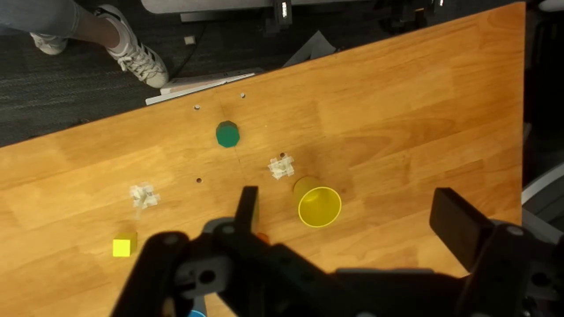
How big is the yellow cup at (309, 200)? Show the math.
Actual size ≈ 9.1 cm
Opposite edges: (293, 189), (336, 217)
Apparent size = √((336 − 293)² + (217 − 189)²) = 51 px
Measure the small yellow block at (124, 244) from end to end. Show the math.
Actual size ≈ 4.3 cm
Opposite edges: (124, 232), (124, 256)
Apparent size = 256 − 232 = 24 px
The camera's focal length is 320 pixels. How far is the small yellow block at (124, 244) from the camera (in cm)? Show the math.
Depth = focal length × actual size ÷ apparent size = 320 × 4.3 ÷ 24 = 57.3 cm
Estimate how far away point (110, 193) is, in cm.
56.6
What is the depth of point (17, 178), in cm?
52.7
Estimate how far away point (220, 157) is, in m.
0.584
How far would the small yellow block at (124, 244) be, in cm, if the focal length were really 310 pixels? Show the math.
Depth = focal length × actual size ÷ apparent size = 310 × 4.3 ÷ 24 = 55.5 cm
